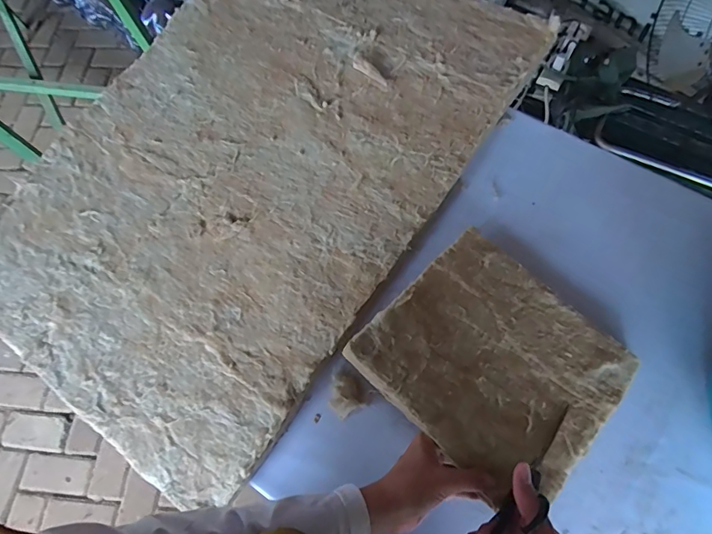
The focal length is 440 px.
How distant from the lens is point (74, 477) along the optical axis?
4.031 ft

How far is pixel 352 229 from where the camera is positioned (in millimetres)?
564

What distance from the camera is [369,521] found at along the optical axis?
380 millimetres

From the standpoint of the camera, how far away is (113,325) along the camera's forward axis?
1.826 ft

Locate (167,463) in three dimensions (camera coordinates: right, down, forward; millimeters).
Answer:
(-205, 217, 497)

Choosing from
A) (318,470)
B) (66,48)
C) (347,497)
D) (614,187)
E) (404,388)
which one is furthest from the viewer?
(66,48)

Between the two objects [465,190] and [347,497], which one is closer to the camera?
[347,497]

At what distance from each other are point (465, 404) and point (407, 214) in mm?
243

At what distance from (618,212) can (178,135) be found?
0.62m

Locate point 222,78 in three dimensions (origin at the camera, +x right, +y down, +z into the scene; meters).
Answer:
(-0.201, -0.285, 0.688)

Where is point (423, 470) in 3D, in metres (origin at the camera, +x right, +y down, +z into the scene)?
(0.064, 0.189, 0.404)

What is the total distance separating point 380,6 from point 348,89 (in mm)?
175

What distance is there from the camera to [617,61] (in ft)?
3.63

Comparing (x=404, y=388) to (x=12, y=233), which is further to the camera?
(x=12, y=233)

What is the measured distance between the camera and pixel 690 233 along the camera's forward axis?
52.6cm

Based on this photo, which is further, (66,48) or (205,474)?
(66,48)

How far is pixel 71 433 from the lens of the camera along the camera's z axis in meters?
1.29

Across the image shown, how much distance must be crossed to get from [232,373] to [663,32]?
1.19 m

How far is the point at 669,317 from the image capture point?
49.9 centimetres

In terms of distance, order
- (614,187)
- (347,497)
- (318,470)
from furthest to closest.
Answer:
(614,187)
(318,470)
(347,497)

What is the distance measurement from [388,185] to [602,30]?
1122 millimetres

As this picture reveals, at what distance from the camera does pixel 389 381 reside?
45.4 centimetres

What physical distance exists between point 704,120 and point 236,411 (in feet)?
4.21
